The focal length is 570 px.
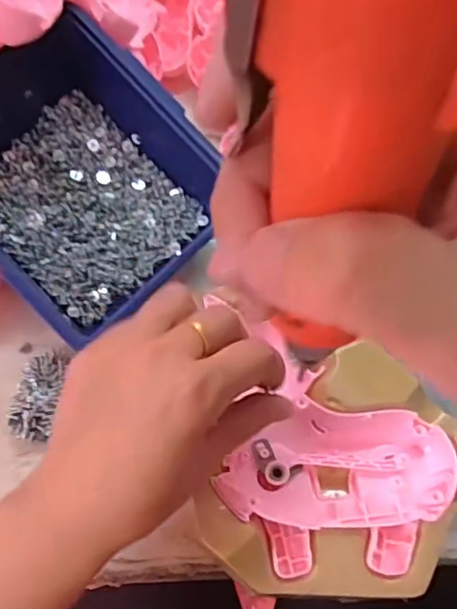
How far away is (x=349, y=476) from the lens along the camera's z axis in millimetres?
334

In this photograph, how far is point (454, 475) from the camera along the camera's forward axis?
1.027 ft

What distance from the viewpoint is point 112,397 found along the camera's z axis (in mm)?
232

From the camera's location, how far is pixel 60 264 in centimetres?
36.7

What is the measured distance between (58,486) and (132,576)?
0.136m

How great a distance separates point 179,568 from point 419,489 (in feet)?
0.479

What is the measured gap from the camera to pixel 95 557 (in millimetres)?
208

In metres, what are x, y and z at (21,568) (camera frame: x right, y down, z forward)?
(-0.080, 0.102, 0.200)

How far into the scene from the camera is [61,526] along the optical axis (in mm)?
208

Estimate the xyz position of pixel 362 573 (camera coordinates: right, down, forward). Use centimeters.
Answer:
(7.3, 14.8, 30.8)

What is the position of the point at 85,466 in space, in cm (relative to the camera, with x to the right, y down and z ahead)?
(-5.9, 6.7, 22.4)

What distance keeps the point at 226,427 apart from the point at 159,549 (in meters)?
0.121

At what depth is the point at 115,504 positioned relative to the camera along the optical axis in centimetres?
21.4

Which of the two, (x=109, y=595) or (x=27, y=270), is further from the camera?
(x=109, y=595)

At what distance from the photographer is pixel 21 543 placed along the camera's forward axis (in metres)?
0.207

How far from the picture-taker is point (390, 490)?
1.068ft

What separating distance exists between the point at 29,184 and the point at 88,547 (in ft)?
0.824

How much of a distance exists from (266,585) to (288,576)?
13 mm

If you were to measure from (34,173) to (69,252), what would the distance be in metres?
0.056
